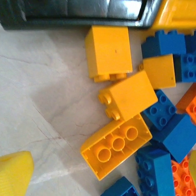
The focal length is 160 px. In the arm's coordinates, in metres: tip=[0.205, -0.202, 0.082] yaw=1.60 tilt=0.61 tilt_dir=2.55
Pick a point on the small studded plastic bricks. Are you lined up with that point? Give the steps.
Small studded plastic bricks: at (122, 98)
Spot straight below the gripper: (89, 140)
Offset right in the image ≈ 0.025 m
Offset up in the image ≈ 0.036 m
Image right, in the arm's axes = (cos(yaw), sin(yaw)) = (cos(1.60), sin(1.60)) = (-0.029, 1.000)
Image up, in the arm's axes = (-sin(yaw), cos(yaw)) = (-1.000, -0.029)
Move = offset right × image right + offset up × image up = 0.025 × (-0.029, 1.000) + 0.036 × (-1.000, -0.029) = (-0.037, 0.024) m
New position = tip + move = (0.205, -0.202) + (-0.037, 0.024) = (0.168, -0.178) m
Distance to move = √((-0.037)² + 0.024²) = 0.044 m
Lined up (within 0.02 m)? 0.044 ≥ 0.02, so no
